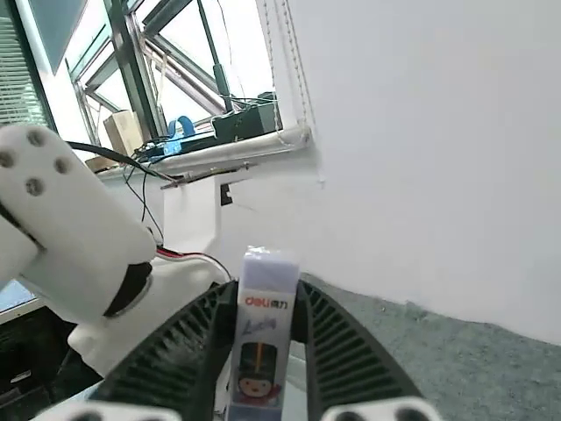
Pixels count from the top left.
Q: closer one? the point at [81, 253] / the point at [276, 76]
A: The point at [81, 253] is closer to the camera.
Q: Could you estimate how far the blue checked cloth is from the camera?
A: I can't find the blue checked cloth in this picture.
